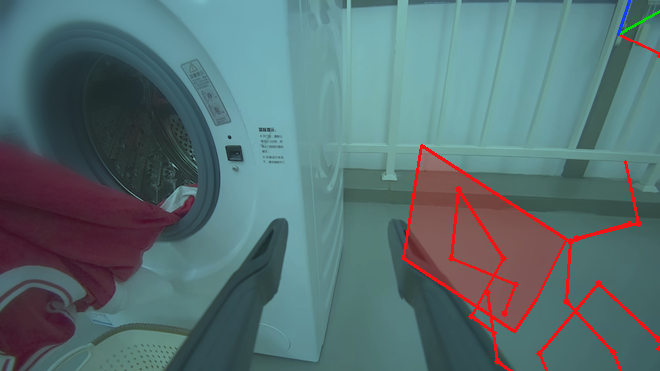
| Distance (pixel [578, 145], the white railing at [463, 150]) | 554mm |
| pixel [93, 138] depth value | 464mm |
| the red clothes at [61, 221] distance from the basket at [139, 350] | 357mm |
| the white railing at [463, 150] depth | 1110mm |
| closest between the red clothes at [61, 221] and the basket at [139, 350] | the red clothes |
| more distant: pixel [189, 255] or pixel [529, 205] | pixel [529, 205] |
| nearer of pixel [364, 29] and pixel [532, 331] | pixel [532, 331] |
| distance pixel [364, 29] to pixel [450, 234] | 903mm |
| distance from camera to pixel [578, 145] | 1118mm |
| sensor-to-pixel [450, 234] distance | 928mm |
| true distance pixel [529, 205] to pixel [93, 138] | 1407mm |
